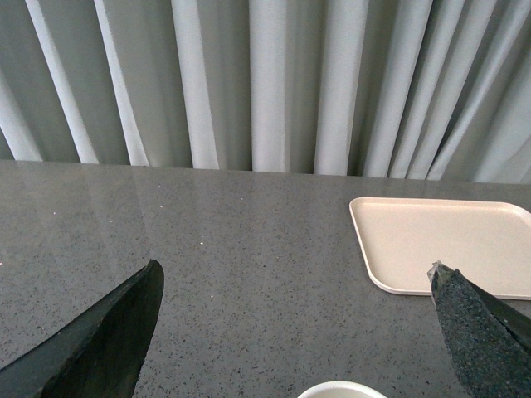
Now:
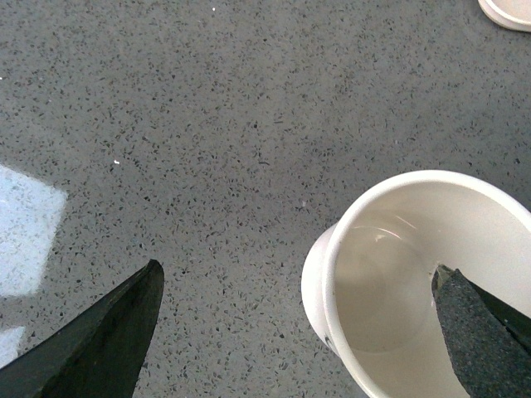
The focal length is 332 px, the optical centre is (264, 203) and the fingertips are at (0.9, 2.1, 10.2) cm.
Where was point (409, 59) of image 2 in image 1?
[337, 317]
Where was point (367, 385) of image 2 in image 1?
out of view
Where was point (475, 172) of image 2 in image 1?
[399, 394]
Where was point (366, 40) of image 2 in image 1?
[308, 307]
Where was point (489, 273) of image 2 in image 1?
out of view
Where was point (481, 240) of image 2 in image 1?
out of view
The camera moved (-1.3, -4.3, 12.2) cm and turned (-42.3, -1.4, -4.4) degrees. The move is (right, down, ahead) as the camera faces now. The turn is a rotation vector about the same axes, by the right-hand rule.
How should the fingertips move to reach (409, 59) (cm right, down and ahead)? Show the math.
In image 1: (337, 317)
Lens distortion: small
Corrected for the turn = (337, 317) rotated by (42.3, 1.4, 4.4) degrees = (349, 66)
Shift in x = 349 − 409 = -60 px
Pixels from centre = 349 − 264 = 85 px
Depth = (focal length × move right − pixels from centre × move ahead) / shift = (332 × (-1.3) − 85 × 12.2) / (-60) = (-431.6 − 1037) / (-60) = -1468.6 / (-60) = 24.5 cm
Right of the camera ≈ 10.8 cm
Down from the camera ≈ -10.8 cm
From the fingertips = (right, down, depth) − fingertips = (10.8, -10.8, 24.5) − (0.9, 2.1, 10.2) = (9.9, -12.9, 14.3) cm
Between the fingers? no
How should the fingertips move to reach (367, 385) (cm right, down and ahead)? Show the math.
In image 1: out of view, so can't triangulate
Estimated depth ≈ 10.1 cm
Right of the camera = (x − centre x) × depth / focal length = (367 − 264) × 10.1 / 332 = 3.1 cm
Down from the camera = (y − centre y) × depth / focal length = (385 − 203) × 10.1 / 332 = 5.5 cm
From the fingertips = (right, down, depth) − fingertips = (3.1, 5.5, 10.1) − (0.9, 2.1, 10.2) = (2.2, 3.4, -0.1) cm
Between the fingers? no
